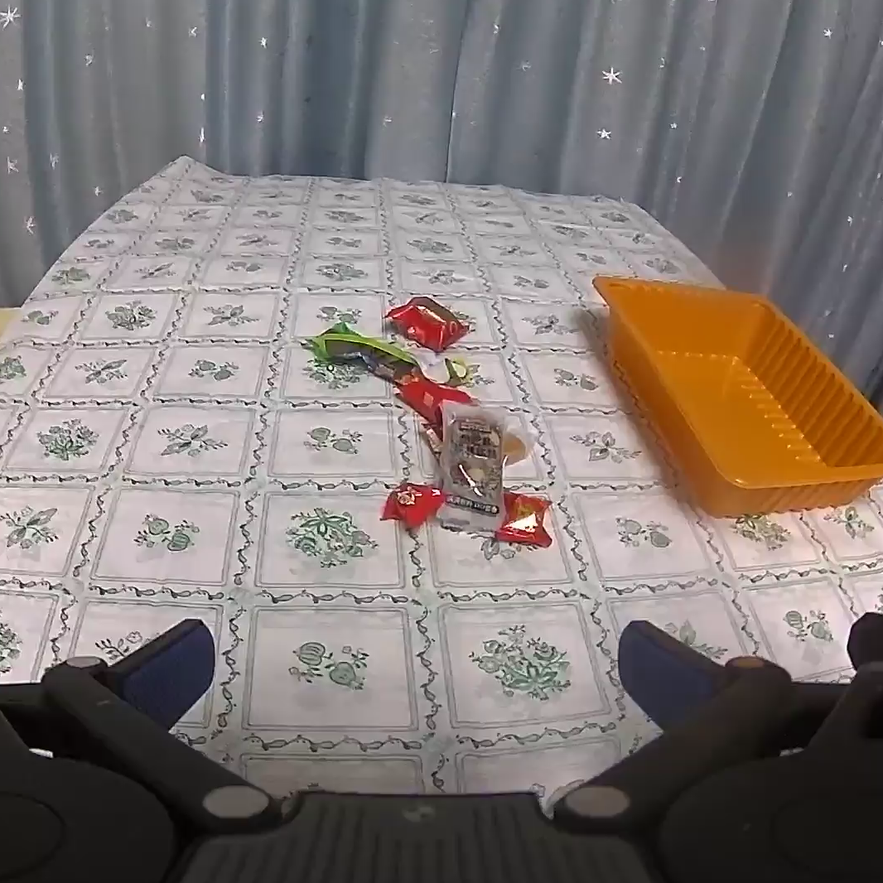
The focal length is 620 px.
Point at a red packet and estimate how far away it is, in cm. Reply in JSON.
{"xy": [426, 323], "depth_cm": 52.2}
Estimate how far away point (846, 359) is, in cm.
123.3
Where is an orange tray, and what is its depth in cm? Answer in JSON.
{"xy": [762, 427], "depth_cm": 50.0}
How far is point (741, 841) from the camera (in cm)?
4.8
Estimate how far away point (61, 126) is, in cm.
77.1
